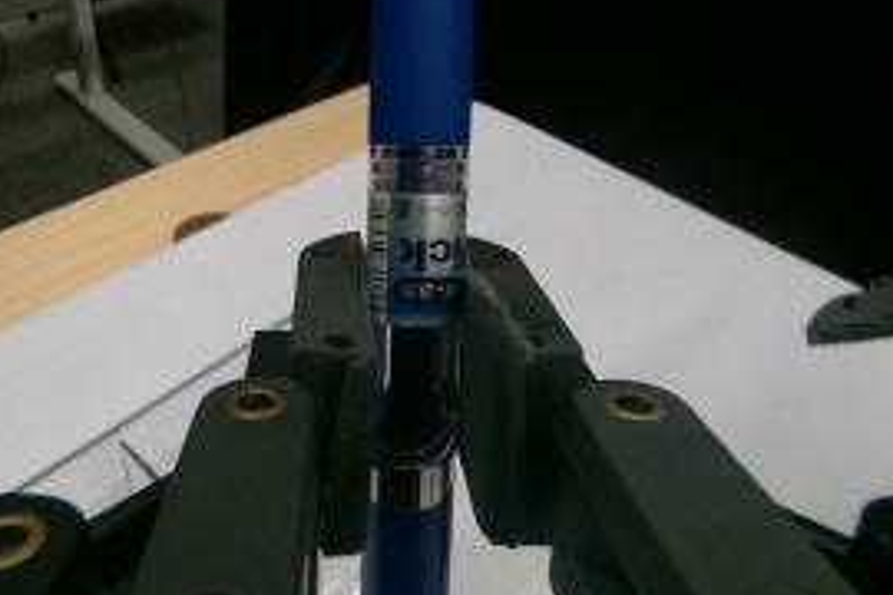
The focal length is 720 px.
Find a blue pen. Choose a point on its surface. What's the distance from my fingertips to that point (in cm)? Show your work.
Where the fingertips would meet: at (415, 338), depth ≈ 11.4 cm
Blue pen: at (418, 570), depth ≈ 11.1 cm
Ahead = object depth − fingertip depth = 11.1 − 11.4 = -0.3 cm
Right of the fingertips ≈ 0.0 cm
Down from the fingertips ≈ 3.6 cm
Distance = √(ahead² + right² + down²) = √((-0.3)² + 0.0² + 3.6²) = 3.6 cm
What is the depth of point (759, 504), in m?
0.060
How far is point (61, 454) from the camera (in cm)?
30.1
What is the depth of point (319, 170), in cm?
51.1
